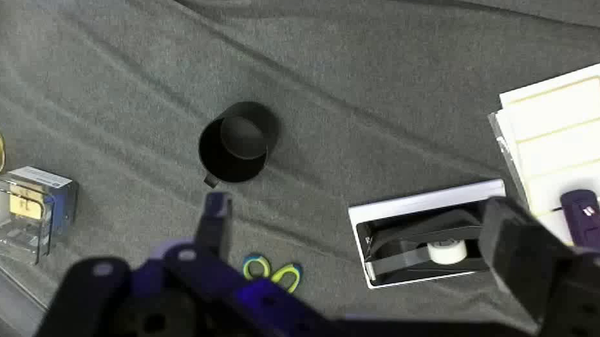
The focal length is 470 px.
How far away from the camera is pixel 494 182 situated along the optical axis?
2.018 ft

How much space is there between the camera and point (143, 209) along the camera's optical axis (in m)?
0.708

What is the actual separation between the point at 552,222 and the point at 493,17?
0.277m

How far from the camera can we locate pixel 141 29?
2.009 feet

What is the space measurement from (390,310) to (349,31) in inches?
16.11

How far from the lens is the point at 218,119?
57.4cm

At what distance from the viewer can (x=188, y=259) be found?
0.363 feet

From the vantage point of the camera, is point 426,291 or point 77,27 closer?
point 77,27

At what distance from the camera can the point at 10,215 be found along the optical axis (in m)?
0.694

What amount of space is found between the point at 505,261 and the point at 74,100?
65.1cm

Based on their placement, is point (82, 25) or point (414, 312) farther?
point (414, 312)

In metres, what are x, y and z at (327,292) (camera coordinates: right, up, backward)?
(0.041, -0.187, -0.719)

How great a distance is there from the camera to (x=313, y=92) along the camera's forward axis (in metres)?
0.616

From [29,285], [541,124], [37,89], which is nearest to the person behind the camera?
[541,124]

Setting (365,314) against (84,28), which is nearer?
(84,28)

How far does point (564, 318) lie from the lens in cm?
9.3

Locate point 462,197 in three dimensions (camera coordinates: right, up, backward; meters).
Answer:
(0.210, -0.037, -0.624)

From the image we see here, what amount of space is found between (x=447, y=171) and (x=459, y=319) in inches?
9.17

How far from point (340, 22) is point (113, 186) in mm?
407

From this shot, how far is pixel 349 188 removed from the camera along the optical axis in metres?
0.656

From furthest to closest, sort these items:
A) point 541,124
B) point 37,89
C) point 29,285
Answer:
point 29,285, point 37,89, point 541,124

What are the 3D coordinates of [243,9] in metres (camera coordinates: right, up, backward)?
(-0.071, 0.201, -0.588)

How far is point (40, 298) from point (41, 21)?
1.526 ft
